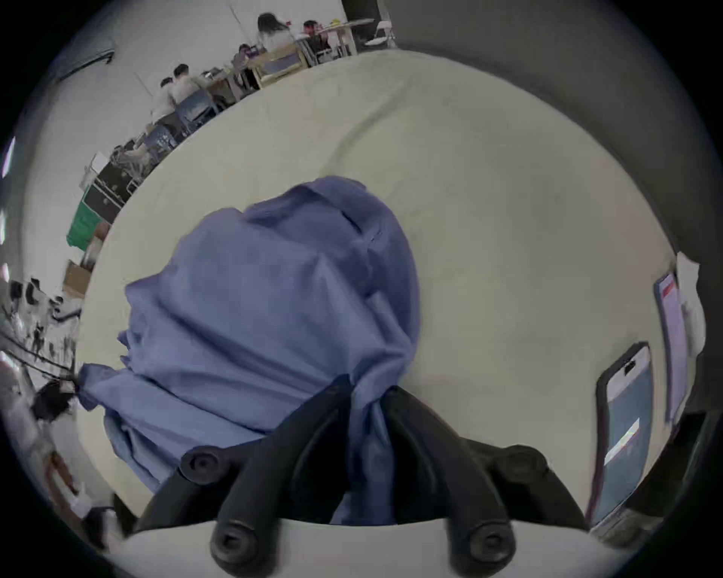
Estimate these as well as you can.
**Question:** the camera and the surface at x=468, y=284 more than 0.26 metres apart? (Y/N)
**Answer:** N

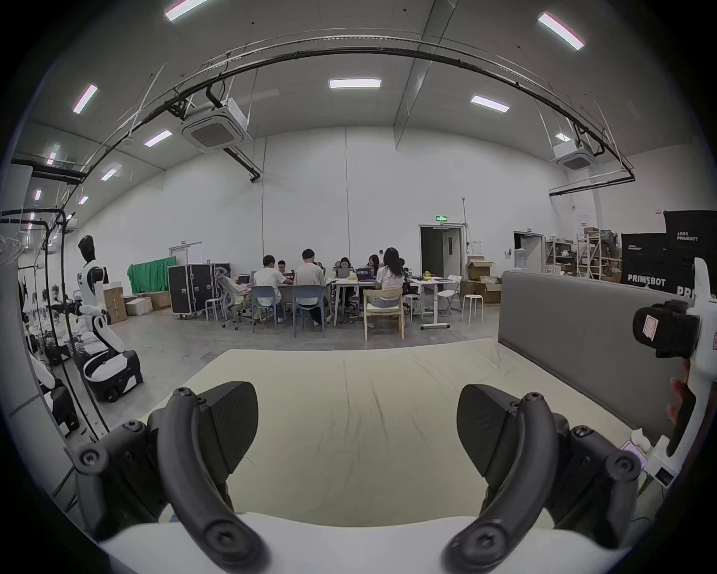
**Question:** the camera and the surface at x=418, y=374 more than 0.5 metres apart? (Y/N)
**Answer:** Y

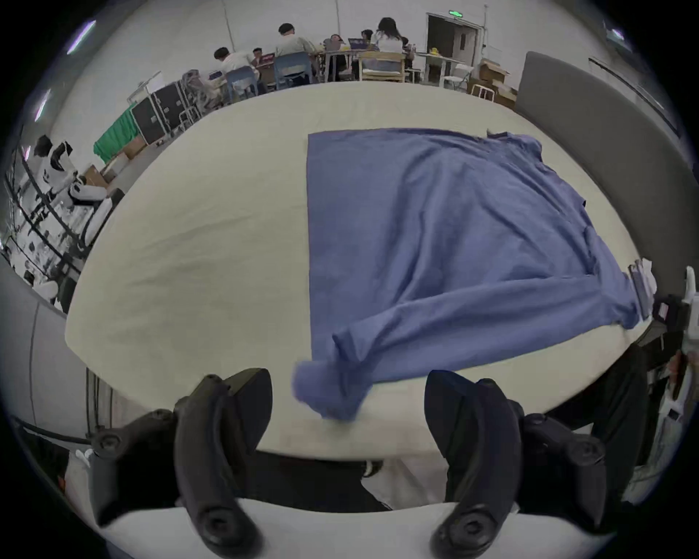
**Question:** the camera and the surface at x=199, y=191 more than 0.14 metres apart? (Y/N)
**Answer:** Y

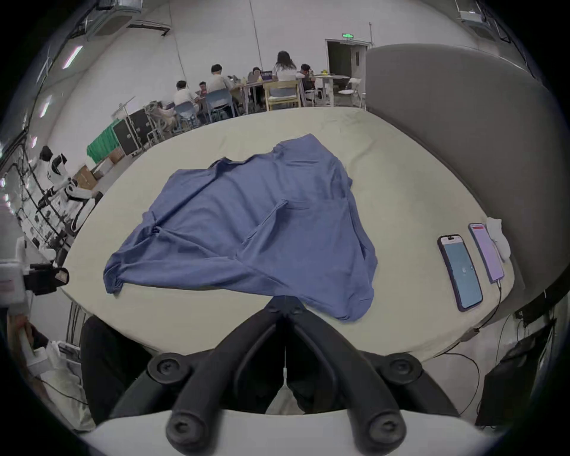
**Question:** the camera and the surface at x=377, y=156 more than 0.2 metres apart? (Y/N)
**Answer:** Y

